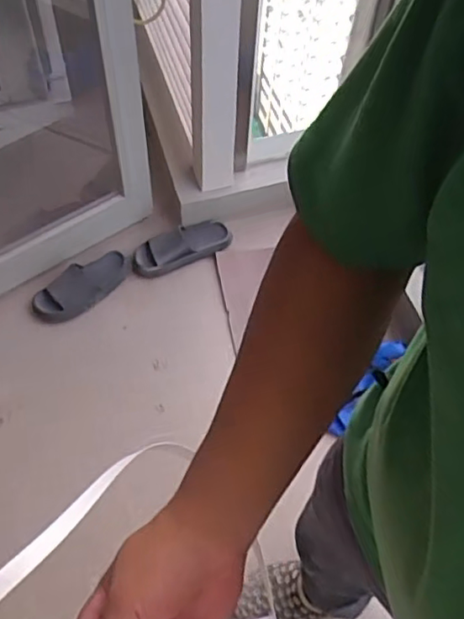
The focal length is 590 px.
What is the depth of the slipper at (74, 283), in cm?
160.2
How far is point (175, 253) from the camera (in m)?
1.607
